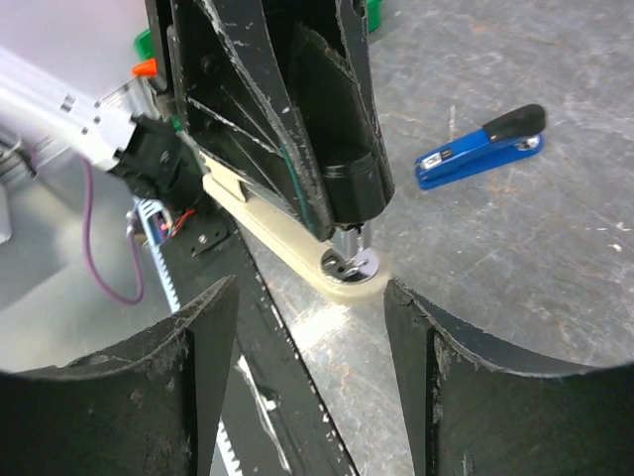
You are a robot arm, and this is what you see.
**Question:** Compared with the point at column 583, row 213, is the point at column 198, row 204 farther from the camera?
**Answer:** Yes.

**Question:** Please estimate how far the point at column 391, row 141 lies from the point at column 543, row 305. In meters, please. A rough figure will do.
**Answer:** 0.27 m.

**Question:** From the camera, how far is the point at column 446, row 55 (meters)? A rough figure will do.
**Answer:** 0.55 m.

